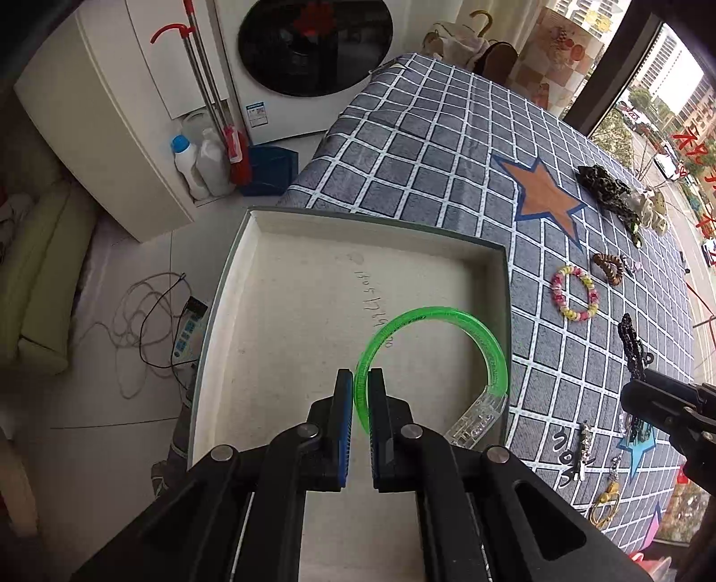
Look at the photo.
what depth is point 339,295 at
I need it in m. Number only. 0.213
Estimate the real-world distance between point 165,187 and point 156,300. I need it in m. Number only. 0.385
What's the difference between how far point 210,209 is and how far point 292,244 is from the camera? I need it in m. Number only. 0.665
